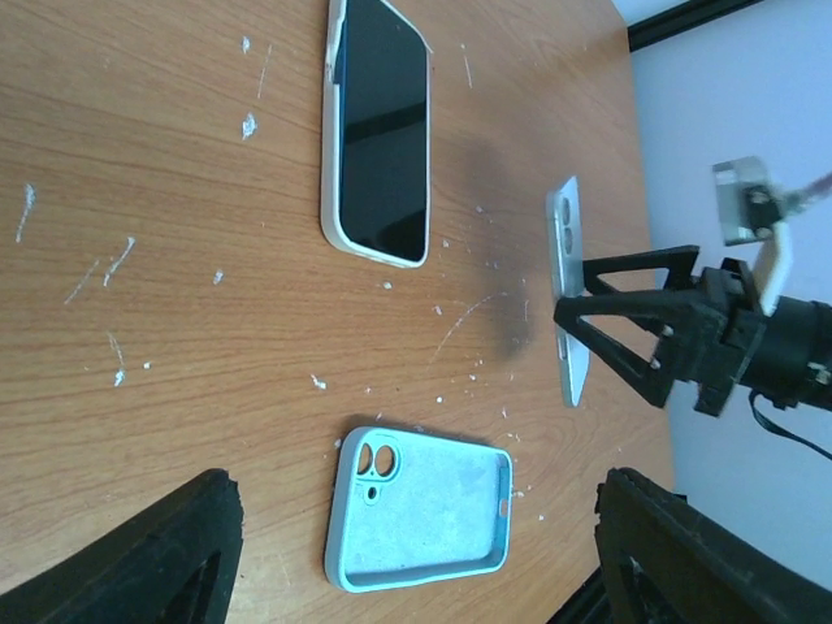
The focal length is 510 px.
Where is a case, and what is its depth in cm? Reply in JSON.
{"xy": [425, 523], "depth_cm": 28.8}
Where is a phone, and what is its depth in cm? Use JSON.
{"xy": [377, 72], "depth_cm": 27.9}
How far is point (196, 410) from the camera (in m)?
0.19
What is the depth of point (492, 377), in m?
0.36
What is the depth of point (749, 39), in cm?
72.5
